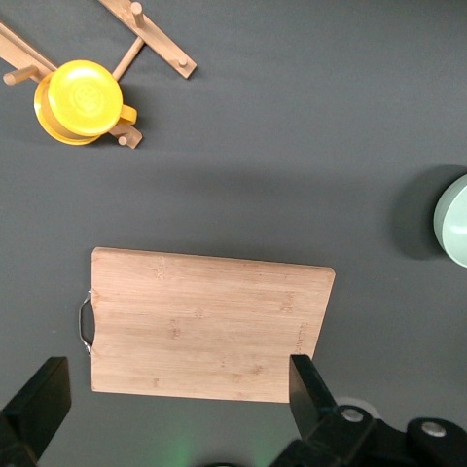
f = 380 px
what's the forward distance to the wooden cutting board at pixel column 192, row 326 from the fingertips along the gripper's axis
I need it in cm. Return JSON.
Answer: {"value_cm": 37.3}
